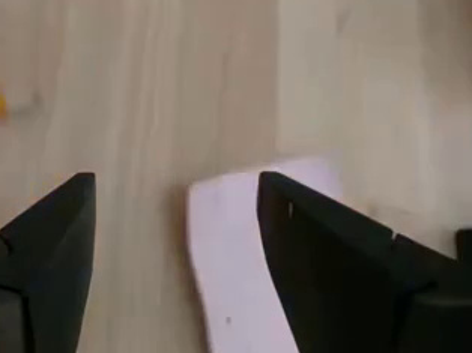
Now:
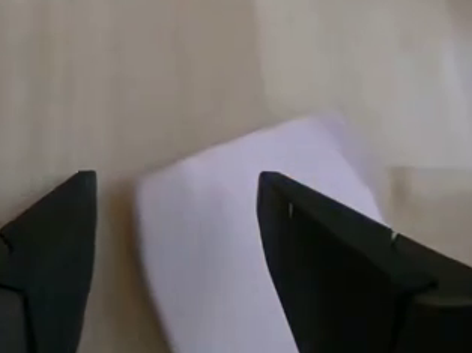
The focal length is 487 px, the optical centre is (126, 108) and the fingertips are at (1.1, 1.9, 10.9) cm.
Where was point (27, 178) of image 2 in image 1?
[118, 182]
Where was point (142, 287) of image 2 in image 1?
[189, 270]
